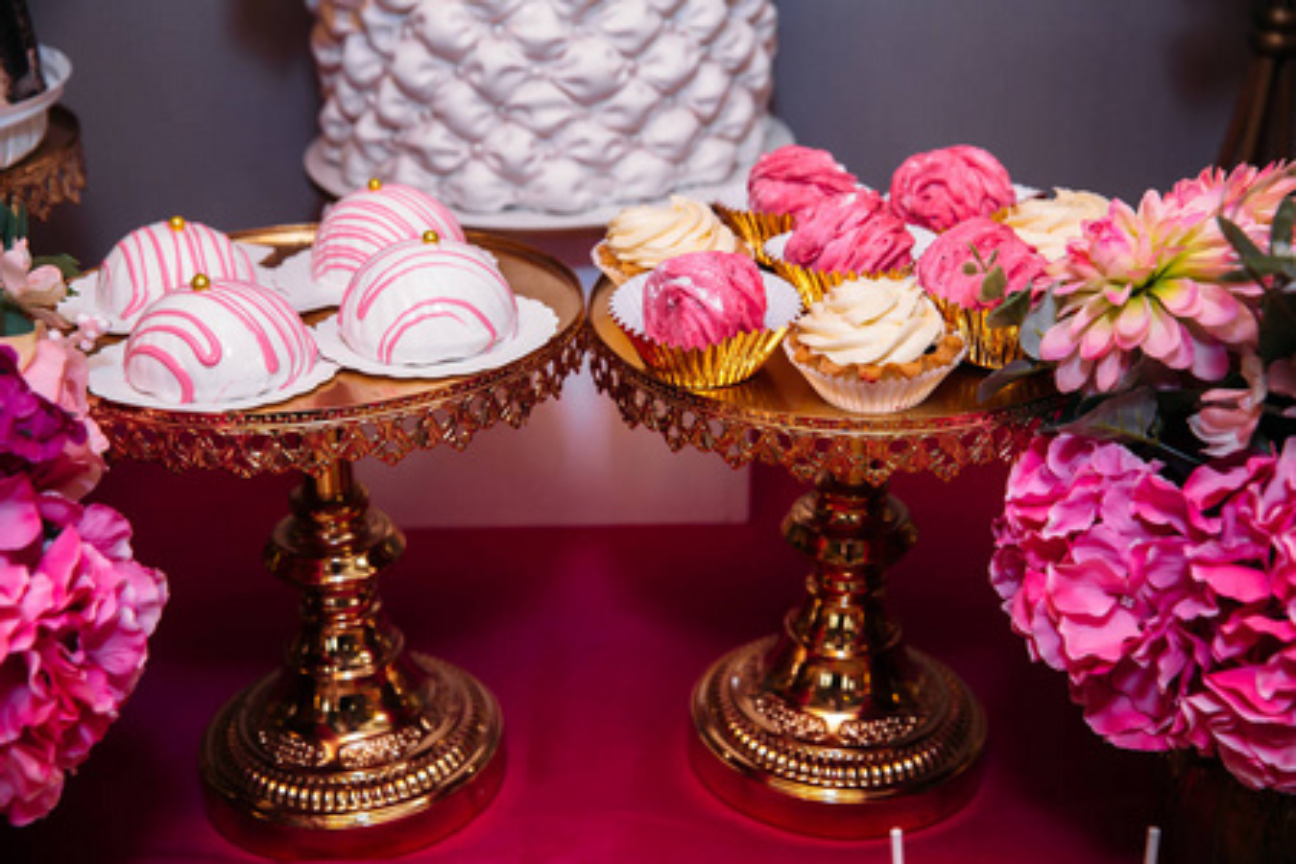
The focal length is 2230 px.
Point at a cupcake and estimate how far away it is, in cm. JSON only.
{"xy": [704, 318], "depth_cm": 88.1}
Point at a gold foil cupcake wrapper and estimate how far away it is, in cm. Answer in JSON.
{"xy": [709, 358], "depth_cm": 88.7}
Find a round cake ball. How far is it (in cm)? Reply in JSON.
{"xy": [217, 344], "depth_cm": 87.3}
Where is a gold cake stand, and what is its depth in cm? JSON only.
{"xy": [842, 640], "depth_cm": 102.9}
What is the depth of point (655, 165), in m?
1.20
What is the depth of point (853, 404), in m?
0.88
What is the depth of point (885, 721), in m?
1.02
